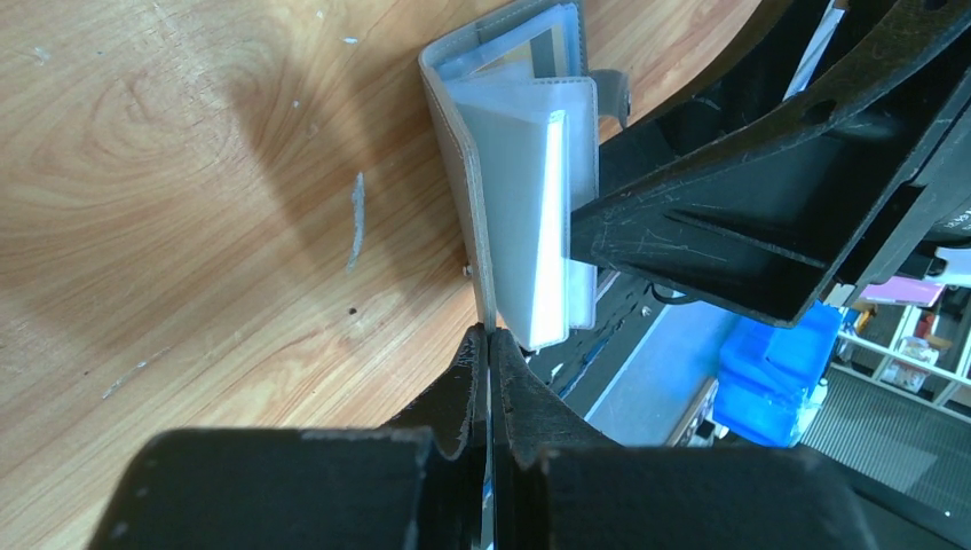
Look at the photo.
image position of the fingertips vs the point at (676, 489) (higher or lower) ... higher
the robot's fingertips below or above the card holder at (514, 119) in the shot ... below
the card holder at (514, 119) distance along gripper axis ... 40 mm
